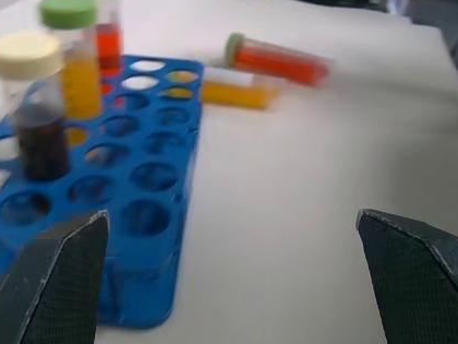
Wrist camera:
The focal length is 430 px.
**Question:** how long is the orange-red test tube at x=249, y=55
Answer in mm. A rough figure will do.
**Answer:** Roughly 112 mm

**Question:** Is the breadth of the orange-red test tube at x=249, y=55 smaller than 40 mm?
**Answer:** Yep

